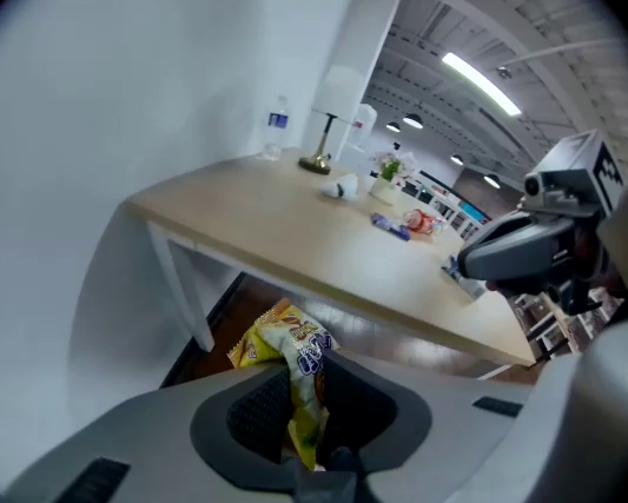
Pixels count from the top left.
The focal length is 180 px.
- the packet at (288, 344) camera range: 4 inches
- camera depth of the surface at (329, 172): 27 inches
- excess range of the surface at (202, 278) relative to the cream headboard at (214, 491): not found
